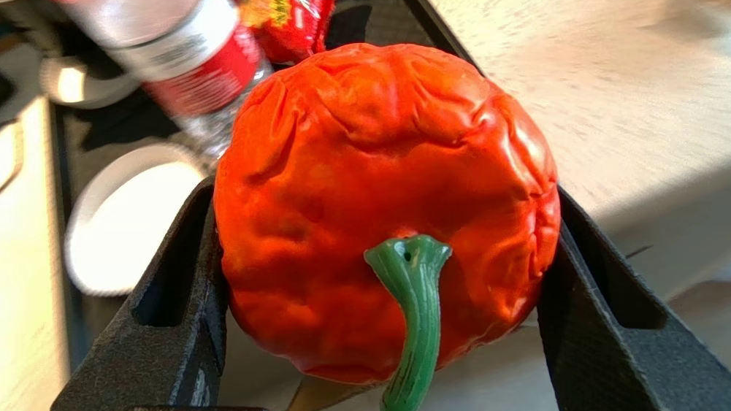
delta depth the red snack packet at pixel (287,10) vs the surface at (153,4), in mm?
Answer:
Something like 128 mm.
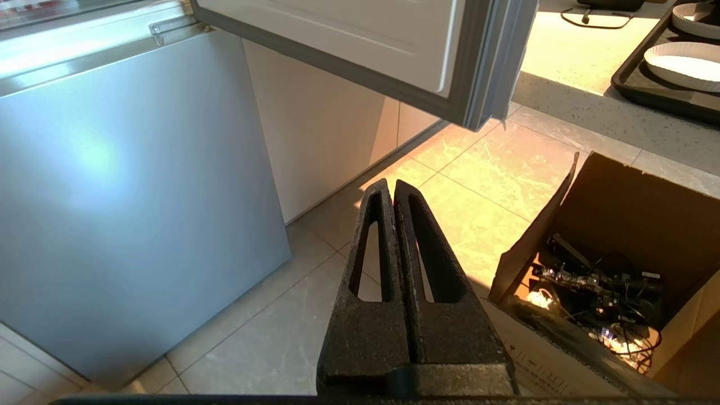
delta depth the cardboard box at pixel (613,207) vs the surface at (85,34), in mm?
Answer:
Something like 374 mm.
